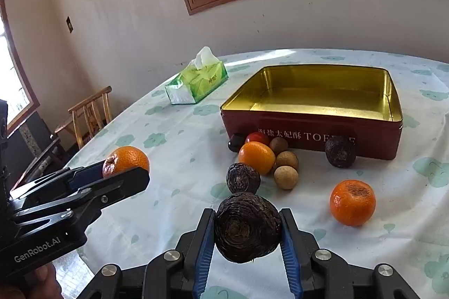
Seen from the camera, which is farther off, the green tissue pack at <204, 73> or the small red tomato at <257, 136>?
green tissue pack

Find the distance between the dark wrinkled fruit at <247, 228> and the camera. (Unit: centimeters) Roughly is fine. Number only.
10

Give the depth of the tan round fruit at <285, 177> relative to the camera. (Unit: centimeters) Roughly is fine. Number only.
21

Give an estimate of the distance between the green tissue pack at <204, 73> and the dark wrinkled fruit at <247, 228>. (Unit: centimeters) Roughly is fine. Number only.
44

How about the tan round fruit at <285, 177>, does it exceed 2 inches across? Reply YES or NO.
NO

